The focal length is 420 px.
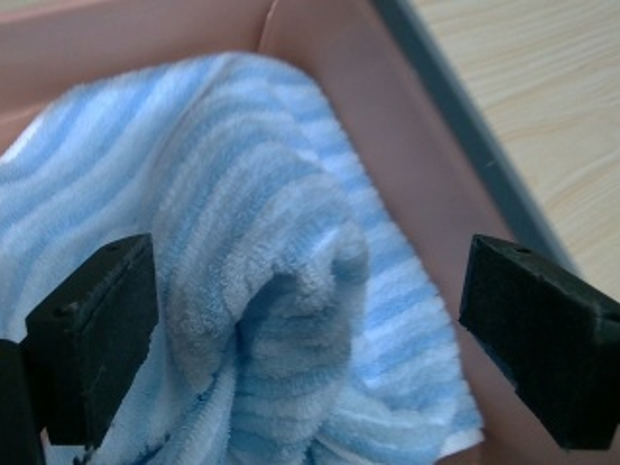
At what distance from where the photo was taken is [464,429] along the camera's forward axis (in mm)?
178

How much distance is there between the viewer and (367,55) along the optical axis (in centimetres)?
17.5

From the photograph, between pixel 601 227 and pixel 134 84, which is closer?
pixel 134 84

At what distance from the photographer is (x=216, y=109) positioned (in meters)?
0.154

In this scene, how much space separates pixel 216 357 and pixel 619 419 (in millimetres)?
99

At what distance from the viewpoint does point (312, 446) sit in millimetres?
137

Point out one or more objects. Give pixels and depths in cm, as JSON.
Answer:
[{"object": "bin", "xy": [318, 59], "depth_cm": 20.0}, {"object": "towel", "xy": [250, 291], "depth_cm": 12.3}]

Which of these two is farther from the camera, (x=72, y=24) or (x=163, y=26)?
(x=163, y=26)

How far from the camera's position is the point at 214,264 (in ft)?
0.423

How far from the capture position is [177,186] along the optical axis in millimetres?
146

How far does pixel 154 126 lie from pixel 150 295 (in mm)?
124

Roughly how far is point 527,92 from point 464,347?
0.186 meters

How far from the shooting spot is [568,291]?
0.240 ft

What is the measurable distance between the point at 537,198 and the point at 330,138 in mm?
143

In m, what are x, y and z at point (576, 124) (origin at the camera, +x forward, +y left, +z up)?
(0.287, -0.172, 0.070)

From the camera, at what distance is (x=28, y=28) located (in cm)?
15.2

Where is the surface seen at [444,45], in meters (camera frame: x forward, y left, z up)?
(0.276, -0.085, 0.120)

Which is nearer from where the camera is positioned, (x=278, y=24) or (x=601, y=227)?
(x=278, y=24)
